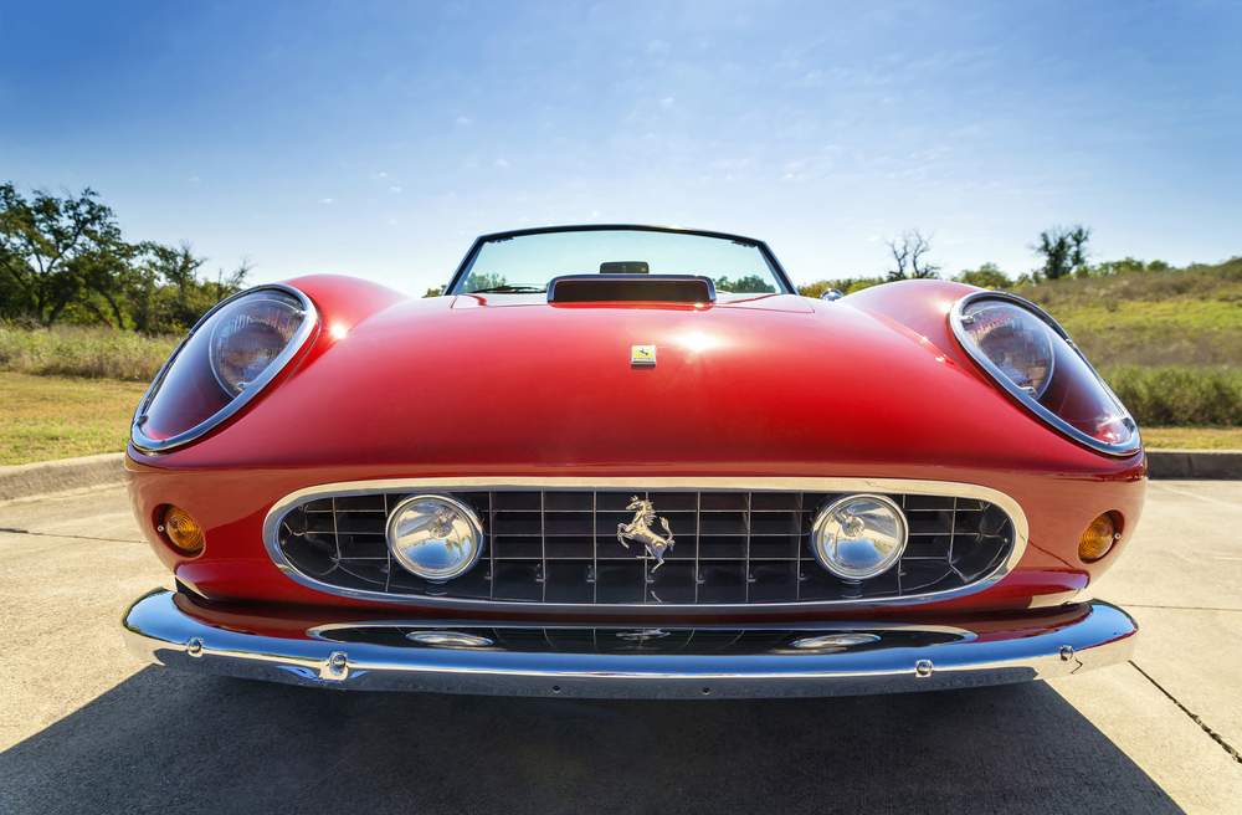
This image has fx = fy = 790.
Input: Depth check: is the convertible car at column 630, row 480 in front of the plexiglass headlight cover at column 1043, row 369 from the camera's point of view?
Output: yes
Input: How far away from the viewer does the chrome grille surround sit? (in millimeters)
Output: 1237 mm
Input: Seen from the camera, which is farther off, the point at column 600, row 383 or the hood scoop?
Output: the hood scoop
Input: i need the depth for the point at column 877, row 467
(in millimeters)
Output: 1144 mm
